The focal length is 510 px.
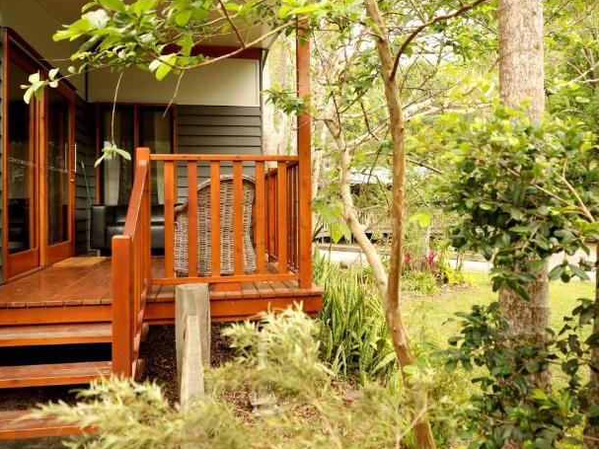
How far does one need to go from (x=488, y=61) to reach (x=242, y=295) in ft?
13.5

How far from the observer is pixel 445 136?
6.50 ft

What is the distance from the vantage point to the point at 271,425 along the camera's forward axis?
120 cm

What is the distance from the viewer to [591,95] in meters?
9.18

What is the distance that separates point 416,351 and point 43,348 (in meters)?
3.39

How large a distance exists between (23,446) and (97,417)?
7.86 ft

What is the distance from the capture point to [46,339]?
292 centimetres

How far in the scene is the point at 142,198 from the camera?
3.06 metres

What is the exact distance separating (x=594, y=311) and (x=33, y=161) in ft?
15.1

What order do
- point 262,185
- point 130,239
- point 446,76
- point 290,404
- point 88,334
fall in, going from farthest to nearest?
point 446,76
point 262,185
point 88,334
point 130,239
point 290,404

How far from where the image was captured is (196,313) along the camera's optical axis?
9.33ft

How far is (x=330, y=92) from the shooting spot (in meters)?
3.26

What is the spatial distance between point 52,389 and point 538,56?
3.78 metres

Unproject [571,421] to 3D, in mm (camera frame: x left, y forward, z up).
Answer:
(-734, 1440, -531)

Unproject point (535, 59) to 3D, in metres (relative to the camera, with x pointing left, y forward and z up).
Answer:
(-1.05, 2.30, 0.74)

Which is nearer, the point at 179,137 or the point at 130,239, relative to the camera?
the point at 130,239

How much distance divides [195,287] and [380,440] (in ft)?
5.68

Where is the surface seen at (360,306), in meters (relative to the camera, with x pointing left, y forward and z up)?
(-0.50, 4.31, -0.67)

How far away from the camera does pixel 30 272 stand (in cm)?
437

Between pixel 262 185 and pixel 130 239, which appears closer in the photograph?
pixel 130 239

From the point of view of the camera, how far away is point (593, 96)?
32.8 ft

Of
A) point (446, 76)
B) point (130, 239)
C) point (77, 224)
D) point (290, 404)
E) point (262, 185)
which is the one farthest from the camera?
point (77, 224)

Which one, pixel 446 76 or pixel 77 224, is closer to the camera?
pixel 446 76
